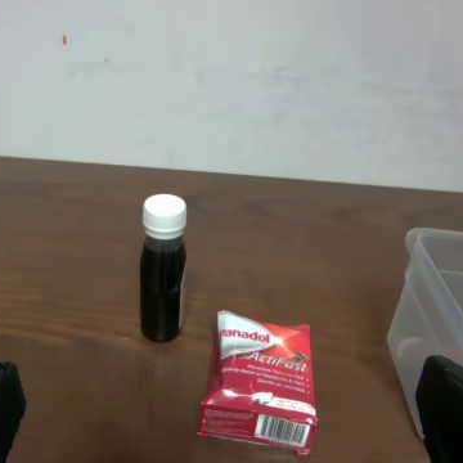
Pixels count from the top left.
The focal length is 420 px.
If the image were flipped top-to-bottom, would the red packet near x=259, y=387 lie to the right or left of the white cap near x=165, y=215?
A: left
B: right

B: right

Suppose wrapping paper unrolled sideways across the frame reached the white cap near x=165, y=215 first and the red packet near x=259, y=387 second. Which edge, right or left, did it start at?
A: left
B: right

A: left

